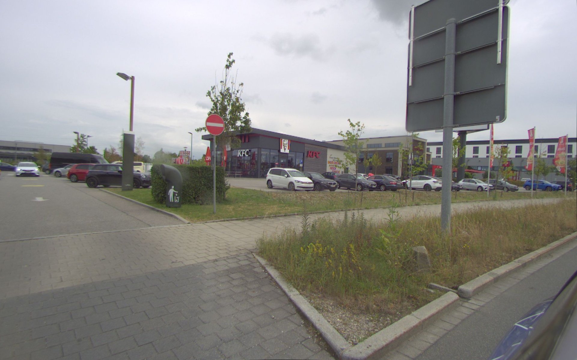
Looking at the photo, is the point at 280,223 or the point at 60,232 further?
the point at 280,223

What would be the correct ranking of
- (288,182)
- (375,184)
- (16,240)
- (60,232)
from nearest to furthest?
(16,240), (60,232), (288,182), (375,184)

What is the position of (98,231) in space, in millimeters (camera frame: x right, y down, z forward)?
(-3774, 1079, 6052)

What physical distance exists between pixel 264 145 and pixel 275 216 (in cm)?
3292

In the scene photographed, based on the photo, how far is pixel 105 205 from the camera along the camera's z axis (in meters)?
10.0

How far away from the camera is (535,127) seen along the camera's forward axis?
2898 cm

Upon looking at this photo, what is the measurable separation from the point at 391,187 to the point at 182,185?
21303 millimetres

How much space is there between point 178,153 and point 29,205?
39.4 m

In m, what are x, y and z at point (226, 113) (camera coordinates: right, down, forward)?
(-2.37, -2.47, 12.19)

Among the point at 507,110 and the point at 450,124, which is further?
the point at 450,124

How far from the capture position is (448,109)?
7595mm

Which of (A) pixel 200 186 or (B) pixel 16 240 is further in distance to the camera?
(A) pixel 200 186

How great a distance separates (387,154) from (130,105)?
56103mm

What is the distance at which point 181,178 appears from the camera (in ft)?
35.6

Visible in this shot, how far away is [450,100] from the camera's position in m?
7.50

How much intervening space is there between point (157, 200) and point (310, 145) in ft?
124

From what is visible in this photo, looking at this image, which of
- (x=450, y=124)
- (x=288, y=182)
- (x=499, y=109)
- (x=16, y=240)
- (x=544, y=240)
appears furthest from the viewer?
(x=288, y=182)

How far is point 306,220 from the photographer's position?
8402 mm

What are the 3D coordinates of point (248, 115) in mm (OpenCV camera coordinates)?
(-1511, -2460, 12413)

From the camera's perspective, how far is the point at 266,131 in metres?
41.2

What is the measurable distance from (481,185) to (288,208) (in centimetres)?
3454

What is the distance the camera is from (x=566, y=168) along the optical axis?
107 feet

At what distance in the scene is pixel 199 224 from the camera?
7298mm
